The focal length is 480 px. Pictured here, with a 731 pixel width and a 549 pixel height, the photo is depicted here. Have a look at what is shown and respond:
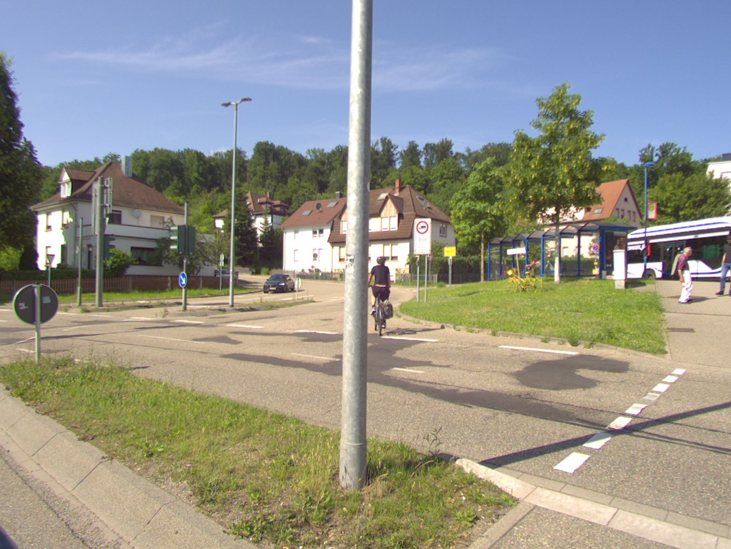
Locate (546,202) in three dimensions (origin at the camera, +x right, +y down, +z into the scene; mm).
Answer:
(7729, -2992, 20852)

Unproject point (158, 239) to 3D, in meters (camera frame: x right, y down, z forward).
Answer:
(-17.60, -2.88, 40.75)

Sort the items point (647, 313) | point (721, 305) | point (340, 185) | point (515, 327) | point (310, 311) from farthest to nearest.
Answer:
point (310, 311), point (721, 305), point (647, 313), point (515, 327), point (340, 185)

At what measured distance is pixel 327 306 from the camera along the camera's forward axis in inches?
892

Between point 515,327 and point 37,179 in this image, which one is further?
point 37,179

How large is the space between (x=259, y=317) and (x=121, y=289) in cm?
2187

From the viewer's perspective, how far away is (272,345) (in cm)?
1006

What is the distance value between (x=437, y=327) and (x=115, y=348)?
7.55 meters

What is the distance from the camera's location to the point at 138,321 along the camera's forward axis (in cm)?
1685

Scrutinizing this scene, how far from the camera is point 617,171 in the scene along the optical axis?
21.5m

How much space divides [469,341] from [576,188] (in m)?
12.2

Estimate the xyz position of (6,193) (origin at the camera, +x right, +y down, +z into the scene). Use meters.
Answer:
(-24.23, -5.32, 32.29)

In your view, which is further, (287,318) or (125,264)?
(125,264)

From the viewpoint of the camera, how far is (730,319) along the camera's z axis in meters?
11.0

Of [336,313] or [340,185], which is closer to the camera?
[340,185]

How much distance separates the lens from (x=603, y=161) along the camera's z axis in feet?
65.1

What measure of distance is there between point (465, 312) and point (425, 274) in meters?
34.8

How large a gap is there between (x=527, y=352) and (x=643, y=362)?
1.73 m

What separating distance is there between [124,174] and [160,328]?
38.4m

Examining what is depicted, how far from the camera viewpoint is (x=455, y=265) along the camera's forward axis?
50.1m

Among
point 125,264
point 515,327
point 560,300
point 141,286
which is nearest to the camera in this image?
point 515,327

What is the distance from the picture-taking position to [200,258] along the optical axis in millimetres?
39719

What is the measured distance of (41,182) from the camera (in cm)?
3478
